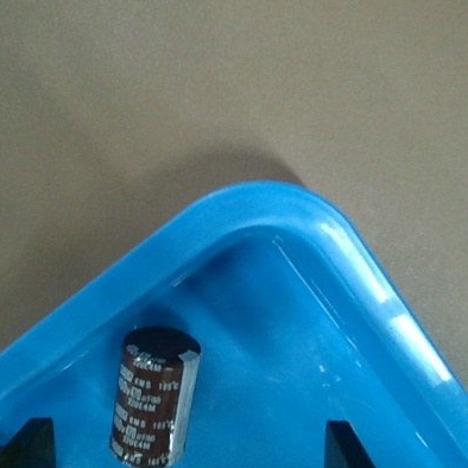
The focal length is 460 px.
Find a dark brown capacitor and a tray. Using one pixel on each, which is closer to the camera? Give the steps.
Dark brown capacitor: pixel (155, 397), depth ~ 16.1 cm
Tray: pixel (334, 236), depth ~ 14.0 cm
Comparison: 14.0 < 16.1
Closer to the camera: tray
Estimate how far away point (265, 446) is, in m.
0.202
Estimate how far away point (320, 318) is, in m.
0.183
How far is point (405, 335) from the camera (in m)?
0.151
